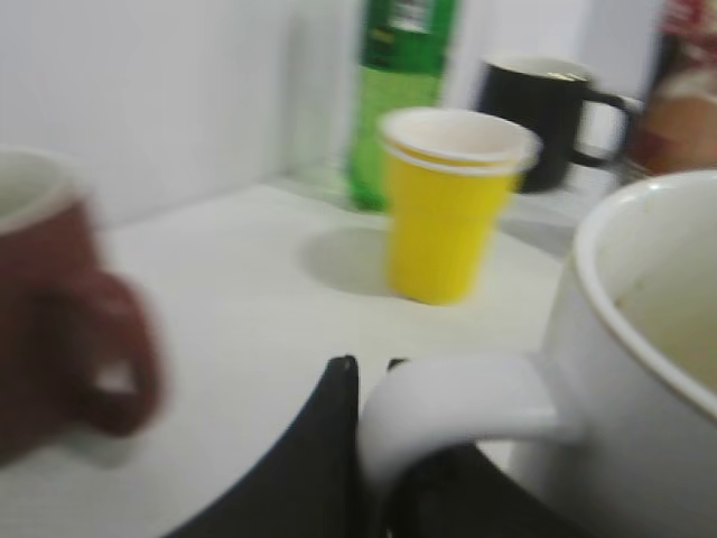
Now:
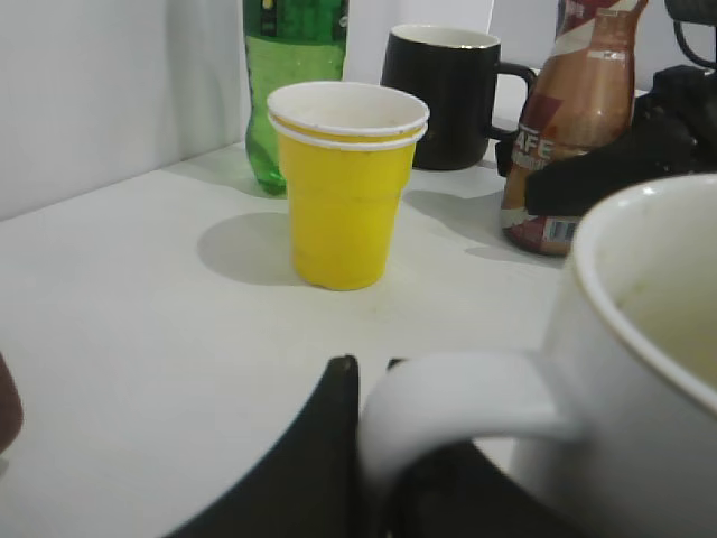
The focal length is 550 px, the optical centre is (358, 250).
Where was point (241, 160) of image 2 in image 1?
[335, 177]
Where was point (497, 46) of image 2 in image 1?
[594, 77]
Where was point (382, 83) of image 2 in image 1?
[480, 110]
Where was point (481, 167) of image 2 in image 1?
[569, 195]
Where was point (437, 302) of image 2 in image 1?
[526, 322]
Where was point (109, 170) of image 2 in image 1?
[222, 181]
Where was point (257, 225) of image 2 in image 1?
[352, 238]
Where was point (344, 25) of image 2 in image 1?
[445, 55]
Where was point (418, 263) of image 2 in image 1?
[507, 285]
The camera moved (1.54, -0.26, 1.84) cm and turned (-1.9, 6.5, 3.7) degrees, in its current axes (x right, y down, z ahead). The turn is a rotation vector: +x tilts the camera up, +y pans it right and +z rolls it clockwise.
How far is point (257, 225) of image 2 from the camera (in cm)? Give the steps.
Match in image 1: (352, 238)
Lens distortion: small
Without the rotation = (352, 238) rotated by (1.9, -6.5, -3.7) degrees = (288, 222)
Disparity in x = 288 - 257 = 31 px
Pixels from centre = 288 - 358 = -70 px
Depth = (focal length * move right - pixels from centre * move ahead) / disparity = (550 * 1.54 - (-70) * 1.84) / 31 = (847 - (-128.8)) / 31 = 975.8 / 31 = 31.5 cm
